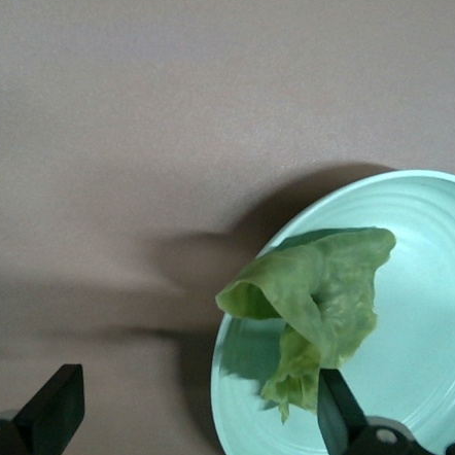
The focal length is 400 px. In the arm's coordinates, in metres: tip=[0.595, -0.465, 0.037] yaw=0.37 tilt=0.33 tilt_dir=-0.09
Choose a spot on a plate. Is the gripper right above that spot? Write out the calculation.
Plate: at (441, 325)
Going straight down, the gripper lands at: (184, 345)
Error right in the picture ~ 0.156 m
Error up in the picture ~ -0.013 m (measured in the arm's xy plane; from this camera angle, the point appears above the landing spot)
Picture right, in the arm's axes = (cos(yaw), sin(yaw)) = (cos(0.37), sin(0.37)) = (0.932, 0.362)
Picture up, in the arm's axes = (-sin(yaw), cos(yaw)) = (-0.362, 0.932)
Move = error right * picture right + error up * picture up = 0.156 * (0.932, 0.362) + (-0.013) * (-0.362, 0.932) = (0.150, 0.044) m
Target = tip + move = (0.595, -0.465) + (0.150, 0.044) = (0.745, -0.421) m
Length of the move = sqrt(0.150**2 + 0.044**2) = 0.156 m
Lined up (within 0.02 m)? 0.156 >= 0.02, so no
